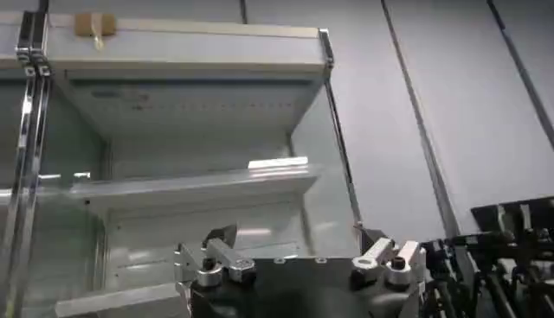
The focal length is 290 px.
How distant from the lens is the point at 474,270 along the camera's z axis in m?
1.389

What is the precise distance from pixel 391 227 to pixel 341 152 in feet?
3.158

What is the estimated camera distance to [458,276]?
4.801ft

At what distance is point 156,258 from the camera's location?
1.221 meters

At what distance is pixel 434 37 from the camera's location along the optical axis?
2354 millimetres

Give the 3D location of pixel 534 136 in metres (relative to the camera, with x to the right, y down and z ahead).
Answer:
(2.057, -0.206, 2.273)

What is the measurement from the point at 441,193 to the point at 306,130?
1.199 metres

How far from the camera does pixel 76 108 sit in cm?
106.9

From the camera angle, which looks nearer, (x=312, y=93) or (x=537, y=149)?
(x=312, y=93)

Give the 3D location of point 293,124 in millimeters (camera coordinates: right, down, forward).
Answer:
(77, -198, 1470)

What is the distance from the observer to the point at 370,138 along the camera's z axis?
192.9 cm

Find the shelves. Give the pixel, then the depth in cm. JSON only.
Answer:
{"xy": [174, 185], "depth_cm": 103.6}

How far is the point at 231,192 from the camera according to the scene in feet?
3.912

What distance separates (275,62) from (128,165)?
0.850 metres

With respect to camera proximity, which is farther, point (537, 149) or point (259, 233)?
point (537, 149)

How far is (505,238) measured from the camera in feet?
4.140

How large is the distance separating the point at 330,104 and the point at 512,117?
6.838 ft

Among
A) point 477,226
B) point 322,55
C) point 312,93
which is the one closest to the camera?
point 322,55
